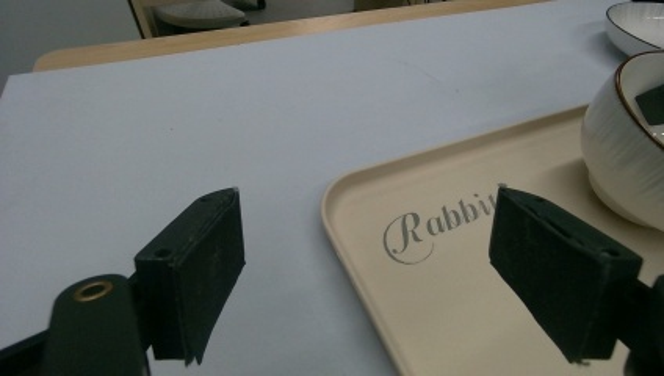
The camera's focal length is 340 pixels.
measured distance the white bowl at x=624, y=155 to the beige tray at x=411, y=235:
12 centimeters
